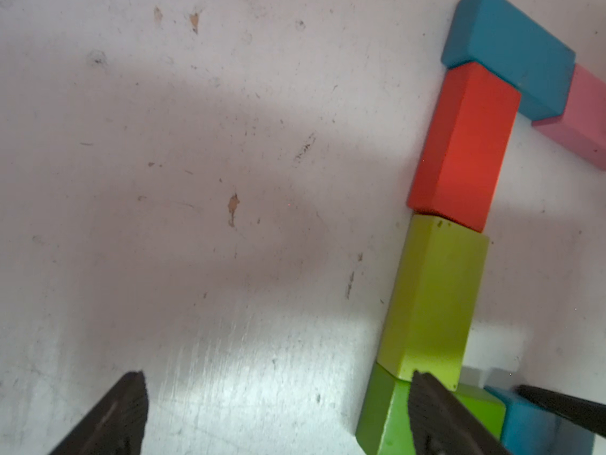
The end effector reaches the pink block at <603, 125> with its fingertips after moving 15.5 centimeters right, 3.7 centimeters up and 10.2 centimeters forward.
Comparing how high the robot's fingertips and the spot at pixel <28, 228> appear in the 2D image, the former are lower.
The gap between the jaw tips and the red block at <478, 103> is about 12.8 centimeters.
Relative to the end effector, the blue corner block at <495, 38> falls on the right.
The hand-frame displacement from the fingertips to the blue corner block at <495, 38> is 9.2 centimeters right, 7.3 centimeters up and 9.7 centimeters forward.
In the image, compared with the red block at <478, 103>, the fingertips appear lower.
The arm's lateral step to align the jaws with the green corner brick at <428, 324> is 5.9 centimeters right.
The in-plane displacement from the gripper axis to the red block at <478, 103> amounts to 8.2 centimeters right and 5.2 centimeters up.
